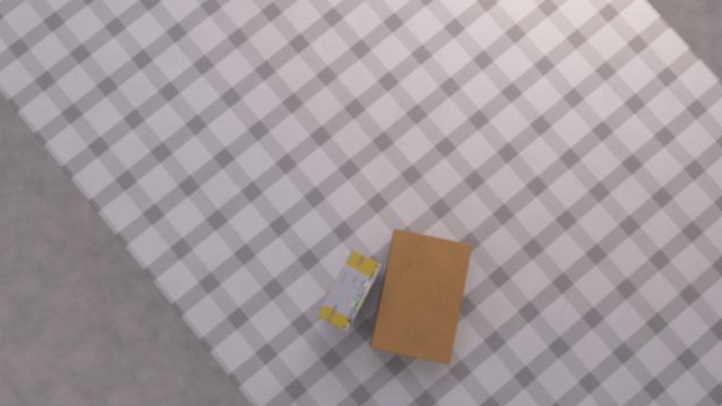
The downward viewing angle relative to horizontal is 79°.
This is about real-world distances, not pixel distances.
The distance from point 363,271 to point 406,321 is 10 centimetres.
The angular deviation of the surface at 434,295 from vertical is 90°.
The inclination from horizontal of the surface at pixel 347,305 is 0°.
